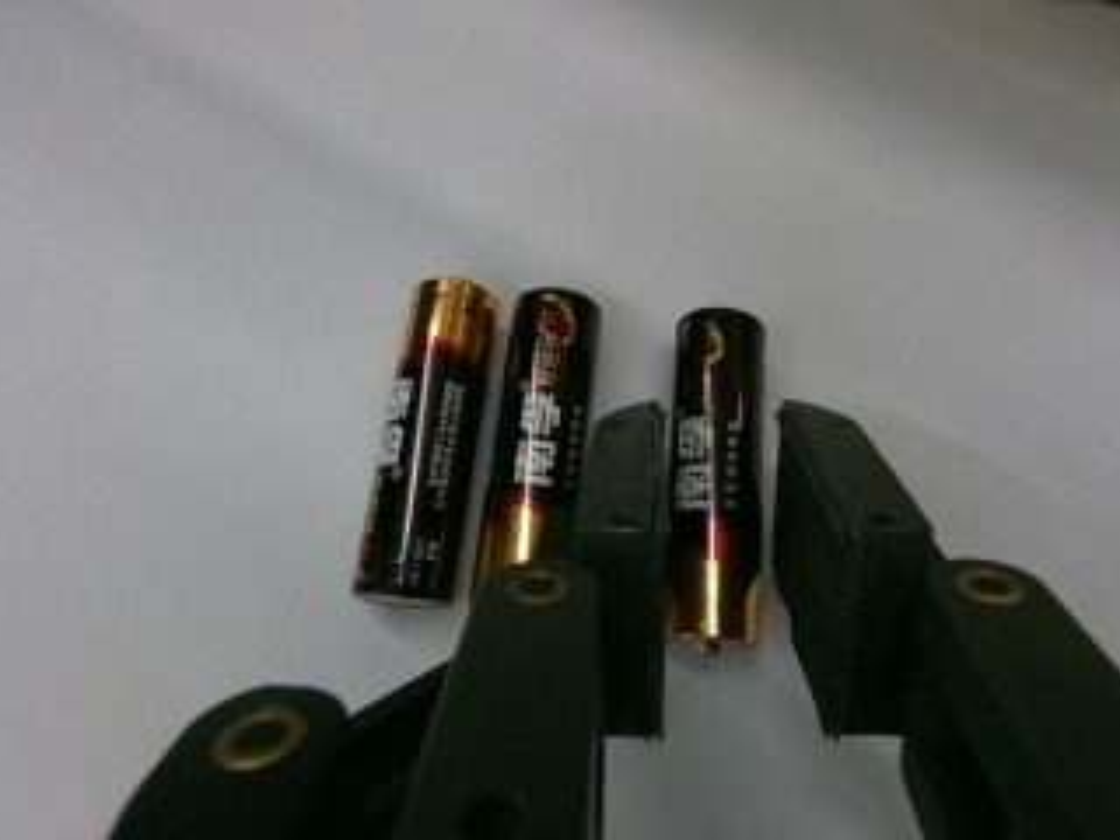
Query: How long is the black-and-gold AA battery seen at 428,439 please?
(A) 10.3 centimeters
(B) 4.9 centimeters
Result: (B) 4.9 centimeters
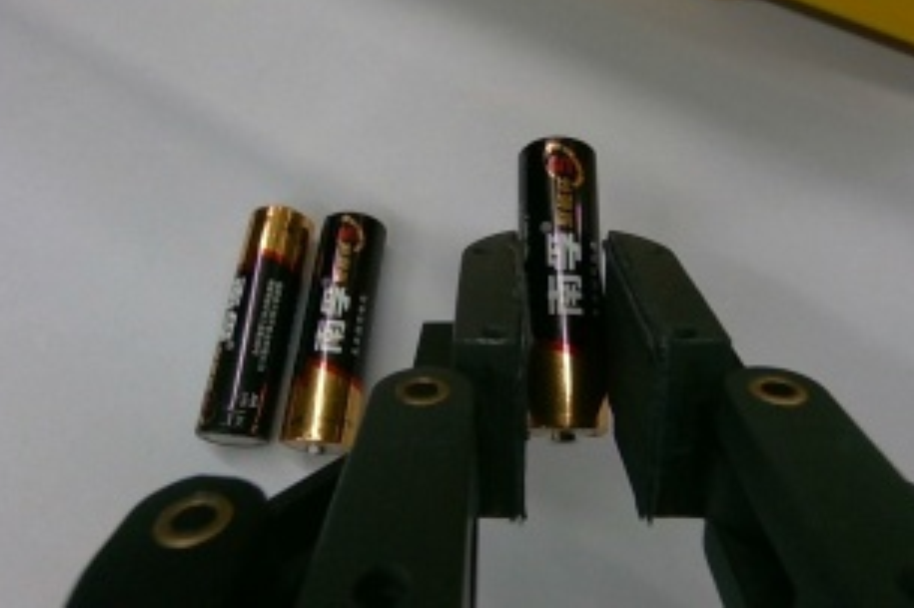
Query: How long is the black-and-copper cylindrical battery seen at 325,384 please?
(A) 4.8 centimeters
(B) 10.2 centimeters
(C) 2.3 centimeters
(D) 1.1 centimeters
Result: (A) 4.8 centimeters
